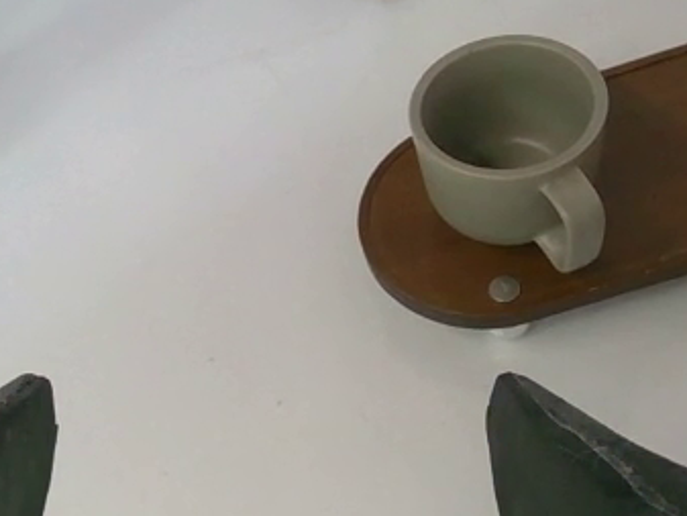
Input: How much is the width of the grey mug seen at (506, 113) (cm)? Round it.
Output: Around 6cm, I'd say.
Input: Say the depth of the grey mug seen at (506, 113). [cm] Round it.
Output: 33cm, roughly.
